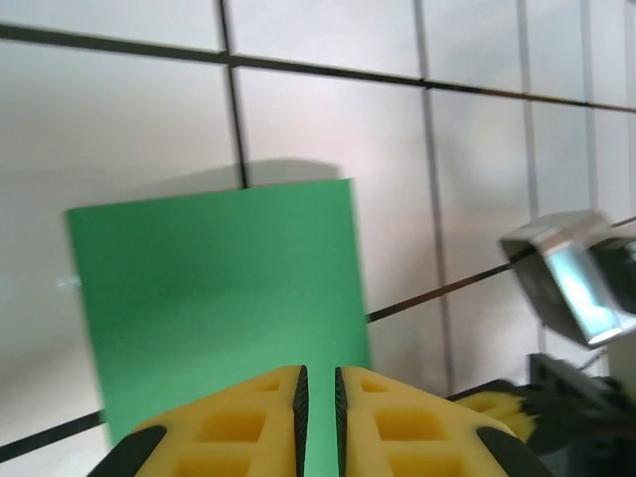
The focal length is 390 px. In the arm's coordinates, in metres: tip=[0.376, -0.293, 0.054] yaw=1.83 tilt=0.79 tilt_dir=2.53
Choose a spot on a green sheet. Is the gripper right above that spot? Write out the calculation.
Green sheet: at (211, 290)
Spot straight below the gripper: (237, 346)
Error right in the picture: about -0.009 m
Error up in the picture: about 0.019 m
Picture right, in the arm's axes = (cos(yaw), sin(yaw)) = (cos(1.83), sin(1.83)) = (-0.256, 0.967)
Picture up, in the arm's axes = (-sin(yaw), cos(yaw)) = (-0.967, -0.256)
Move = error right * picture right + error up * picture up = -0.009 * (-0.256, 0.967) + 0.019 * (-0.967, -0.256) = (-0.016, -0.014) m
New position = tip + move = (0.376, -0.293) + (-0.016, -0.014) = (0.360, -0.307) m
Distance to move = sqrt((-0.016)^2 + (-0.014)^2) = 0.021 m
Lined up (within 0.02 m)? 0.021 >= 0.02, so no
